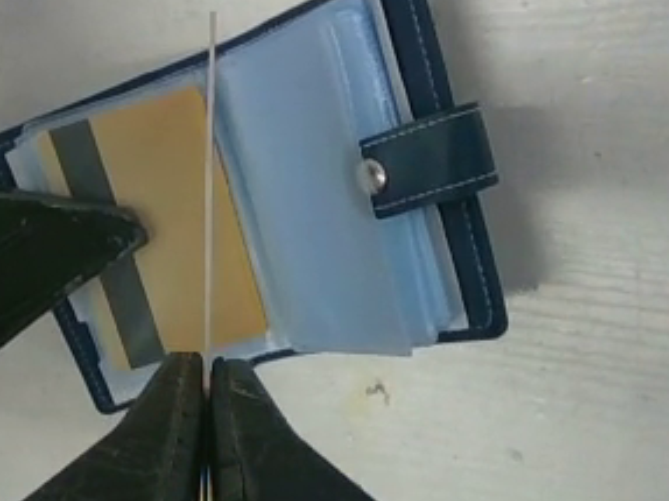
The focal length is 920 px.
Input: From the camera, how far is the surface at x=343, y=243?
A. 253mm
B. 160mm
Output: A
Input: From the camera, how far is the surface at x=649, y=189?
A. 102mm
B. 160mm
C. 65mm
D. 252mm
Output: D
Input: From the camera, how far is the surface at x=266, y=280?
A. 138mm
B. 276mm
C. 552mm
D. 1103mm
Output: B
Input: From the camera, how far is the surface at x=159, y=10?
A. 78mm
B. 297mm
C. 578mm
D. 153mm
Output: B
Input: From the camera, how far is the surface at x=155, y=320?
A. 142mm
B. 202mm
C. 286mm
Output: C
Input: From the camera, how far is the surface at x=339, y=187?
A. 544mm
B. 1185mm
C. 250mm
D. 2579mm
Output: C
